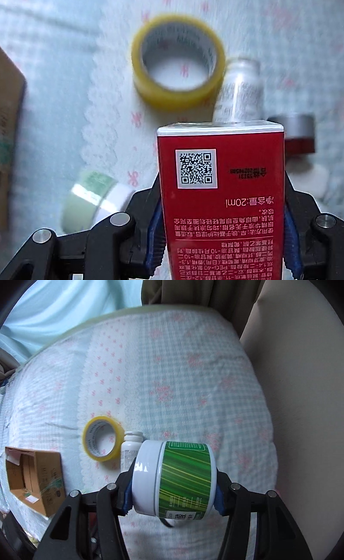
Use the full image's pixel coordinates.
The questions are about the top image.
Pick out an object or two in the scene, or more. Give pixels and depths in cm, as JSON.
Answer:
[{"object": "yellow tape roll", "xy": [177, 73], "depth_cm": 28.6}, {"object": "red carton", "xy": [221, 220], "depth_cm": 7.8}, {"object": "white bottle", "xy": [239, 96], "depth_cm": 24.4}, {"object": "red-and-silver jar", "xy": [298, 132], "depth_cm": 24.3}, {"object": "pale green jar", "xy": [94, 197], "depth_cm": 20.4}]

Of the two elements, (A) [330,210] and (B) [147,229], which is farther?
(A) [330,210]

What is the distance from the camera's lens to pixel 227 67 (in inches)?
10.13

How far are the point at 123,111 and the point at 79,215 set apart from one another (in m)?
0.119

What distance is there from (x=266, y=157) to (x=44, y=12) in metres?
0.317

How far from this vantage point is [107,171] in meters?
0.262

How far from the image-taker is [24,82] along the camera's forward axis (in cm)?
26.3

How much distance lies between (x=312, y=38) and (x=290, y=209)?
0.314 m

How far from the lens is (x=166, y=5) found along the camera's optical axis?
0.295 m

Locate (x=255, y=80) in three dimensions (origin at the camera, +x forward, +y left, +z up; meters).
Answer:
(0.250, -0.081, 0.058)

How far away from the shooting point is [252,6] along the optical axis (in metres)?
0.307

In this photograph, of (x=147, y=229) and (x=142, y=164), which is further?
(x=142, y=164)

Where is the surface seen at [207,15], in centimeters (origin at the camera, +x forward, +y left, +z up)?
(29.8, -3.9, 14.9)

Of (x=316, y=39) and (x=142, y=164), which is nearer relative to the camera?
(x=142, y=164)

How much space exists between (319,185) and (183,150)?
246 millimetres

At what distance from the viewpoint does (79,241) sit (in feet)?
0.266

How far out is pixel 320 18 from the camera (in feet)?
1.034

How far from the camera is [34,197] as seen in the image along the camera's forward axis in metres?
0.248
